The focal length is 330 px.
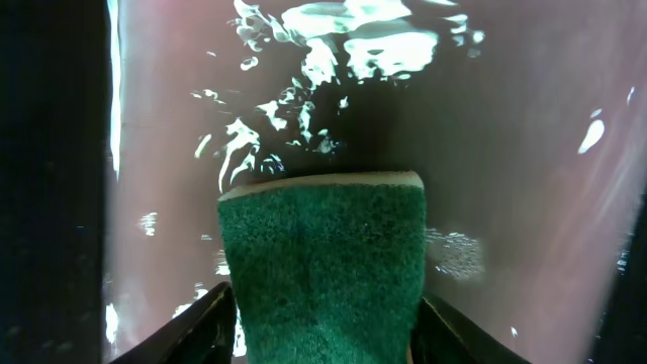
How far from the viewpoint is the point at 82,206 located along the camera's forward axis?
0.103 metres

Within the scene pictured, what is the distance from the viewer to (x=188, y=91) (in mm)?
105

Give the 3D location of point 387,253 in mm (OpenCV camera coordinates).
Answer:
(17, 18, 82)

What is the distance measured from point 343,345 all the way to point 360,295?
0.048 feet

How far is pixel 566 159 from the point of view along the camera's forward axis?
0.102 m

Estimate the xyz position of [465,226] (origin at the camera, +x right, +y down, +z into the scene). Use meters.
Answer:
(0.048, 0.015, 0.108)

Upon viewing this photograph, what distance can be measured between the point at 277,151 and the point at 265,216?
3.0 cm

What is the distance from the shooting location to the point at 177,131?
10.7cm

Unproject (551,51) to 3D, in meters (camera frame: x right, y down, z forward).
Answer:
(0.068, -0.038, 0.096)

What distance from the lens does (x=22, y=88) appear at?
0.081 m

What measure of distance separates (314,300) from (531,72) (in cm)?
9.2

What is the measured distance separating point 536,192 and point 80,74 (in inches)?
5.66

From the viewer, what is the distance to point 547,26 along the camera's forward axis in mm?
95

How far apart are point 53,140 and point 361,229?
0.088 meters

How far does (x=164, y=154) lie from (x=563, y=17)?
0.424 ft

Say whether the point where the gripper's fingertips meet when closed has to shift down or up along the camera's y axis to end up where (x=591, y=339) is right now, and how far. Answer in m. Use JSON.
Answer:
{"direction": "down", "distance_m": 0.019}

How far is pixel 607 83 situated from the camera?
9.7cm

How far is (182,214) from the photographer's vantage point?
113mm

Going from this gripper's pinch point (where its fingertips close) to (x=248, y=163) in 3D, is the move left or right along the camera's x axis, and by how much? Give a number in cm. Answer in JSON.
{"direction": "left", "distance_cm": 2.4}

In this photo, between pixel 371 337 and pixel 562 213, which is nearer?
pixel 371 337

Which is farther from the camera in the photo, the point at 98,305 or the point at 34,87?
the point at 98,305

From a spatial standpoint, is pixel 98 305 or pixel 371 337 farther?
pixel 98 305

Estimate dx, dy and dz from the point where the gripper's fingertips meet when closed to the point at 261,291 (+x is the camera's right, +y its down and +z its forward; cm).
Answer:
(-1.5, -0.6, -0.9)

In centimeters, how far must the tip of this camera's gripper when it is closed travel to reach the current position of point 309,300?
1.1

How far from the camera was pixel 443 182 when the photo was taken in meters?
0.105
